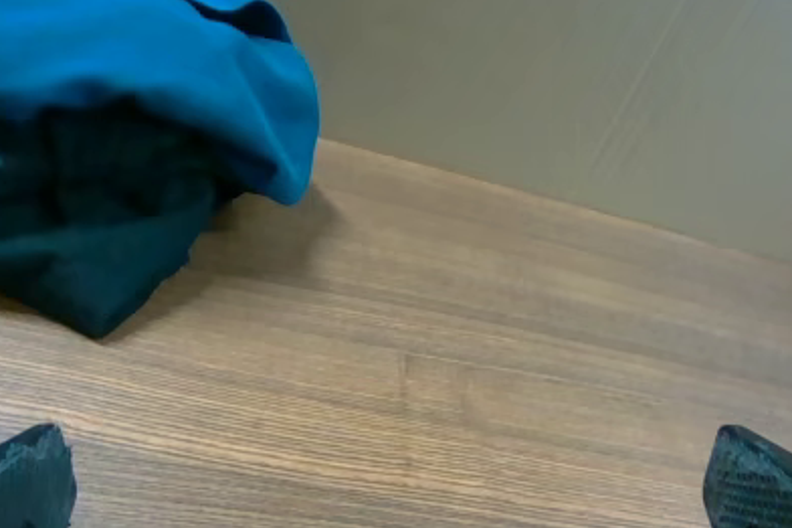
the blue fabric at [45, 15] distance from fingertips: 31.3 cm
the cloth at [59, 203] lateral offset relative to the gripper: Left: 16.6 cm
the cloth at [59, 203] ahead of fingertips along the gripper's axis: 22.4 cm
